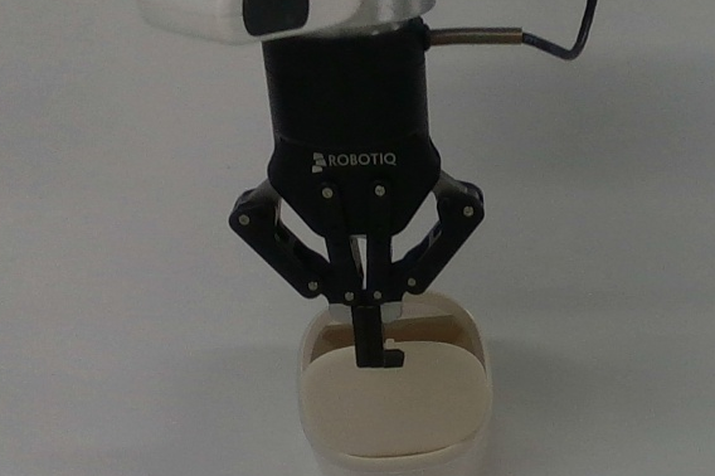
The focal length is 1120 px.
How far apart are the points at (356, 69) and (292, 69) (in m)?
0.029
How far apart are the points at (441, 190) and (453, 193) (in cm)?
0.6
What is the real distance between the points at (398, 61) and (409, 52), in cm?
0.8
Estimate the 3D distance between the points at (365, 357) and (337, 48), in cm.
16.9
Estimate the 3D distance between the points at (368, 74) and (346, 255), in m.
0.097
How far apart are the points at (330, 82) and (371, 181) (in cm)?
5.9
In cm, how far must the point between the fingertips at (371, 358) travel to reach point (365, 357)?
0.7
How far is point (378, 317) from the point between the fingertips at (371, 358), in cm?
3.2
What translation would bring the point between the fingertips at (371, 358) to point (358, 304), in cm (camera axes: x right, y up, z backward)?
-0.5, 2.8, 2.4
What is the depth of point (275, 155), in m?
0.540
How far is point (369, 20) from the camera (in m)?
0.492
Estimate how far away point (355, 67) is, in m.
0.492
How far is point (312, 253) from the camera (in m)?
0.581
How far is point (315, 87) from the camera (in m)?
0.496
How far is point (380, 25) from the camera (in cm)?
49.7
